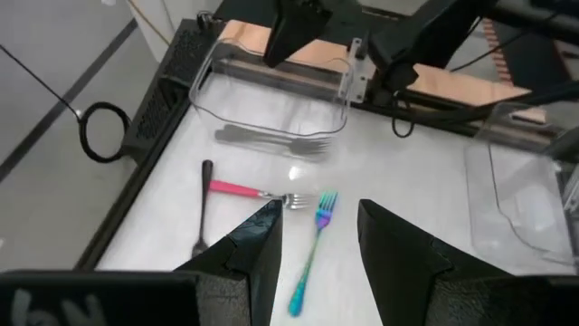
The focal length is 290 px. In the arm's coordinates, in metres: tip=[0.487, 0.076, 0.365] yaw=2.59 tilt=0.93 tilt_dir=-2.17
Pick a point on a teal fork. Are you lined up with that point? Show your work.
Teal fork: at (312, 249)
Spot straight below the gripper: (283, 319)
Offset right in the picture ≈ 0.044 m
Offset up in the picture ≈ 0.098 m
Picture right, in the arm's axes = (cos(yaw), sin(yaw)) = (cos(2.59), sin(2.59)) = (-0.852, 0.524)
Picture up, in the arm's axes = (-sin(yaw), cos(yaw)) = (-0.524, -0.852)
Move = offset right × picture right + offset up × picture up = 0.044 × (-0.852, 0.524) + 0.098 × (-0.524, -0.852) = (-0.089, -0.060) m
Target = tip + move = (0.487, 0.076) + (-0.089, -0.060) = (0.398, 0.016) m
Distance to move = √((-0.089)² + (-0.060)²) = 0.107 m
Lined up (within 0.02 m)? 0.107 ≥ 0.02, so no
